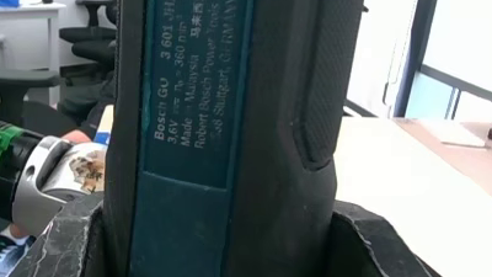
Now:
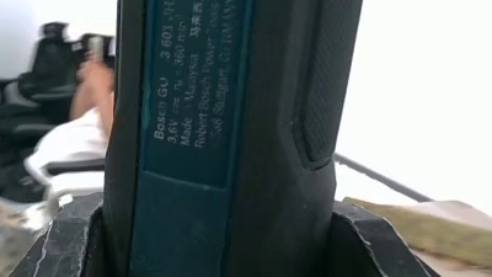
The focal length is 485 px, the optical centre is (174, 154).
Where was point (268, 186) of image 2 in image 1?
on the gripper
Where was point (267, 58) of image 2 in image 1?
on the gripper
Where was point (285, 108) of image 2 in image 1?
on the gripper
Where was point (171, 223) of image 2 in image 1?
on the gripper
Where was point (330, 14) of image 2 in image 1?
on the gripper
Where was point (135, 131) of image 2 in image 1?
on the gripper
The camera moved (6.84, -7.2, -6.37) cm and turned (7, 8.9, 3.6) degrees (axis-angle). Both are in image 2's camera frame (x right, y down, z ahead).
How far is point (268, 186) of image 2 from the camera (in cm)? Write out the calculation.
Match in image 1: it moves with the camera, so can't triangulate
Depth ≈ 6.4 cm
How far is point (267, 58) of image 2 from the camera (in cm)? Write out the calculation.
Match in image 1: it moves with the camera, so can't triangulate
Depth ≈ 5.9 cm
